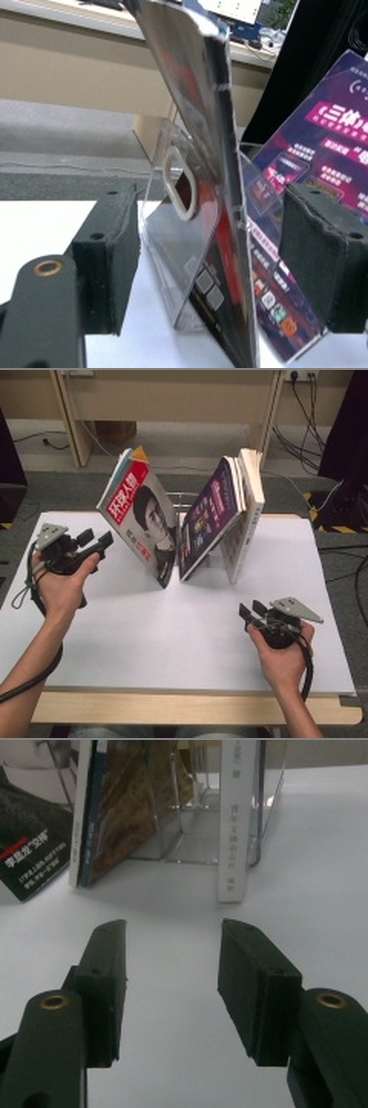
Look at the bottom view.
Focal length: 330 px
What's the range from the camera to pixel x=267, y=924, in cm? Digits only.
22.7

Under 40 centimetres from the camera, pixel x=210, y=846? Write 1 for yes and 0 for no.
1

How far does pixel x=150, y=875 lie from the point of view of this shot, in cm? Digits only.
28.3

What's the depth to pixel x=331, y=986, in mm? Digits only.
189

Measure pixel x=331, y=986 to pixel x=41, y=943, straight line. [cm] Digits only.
19.2

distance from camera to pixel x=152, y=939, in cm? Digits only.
22.9

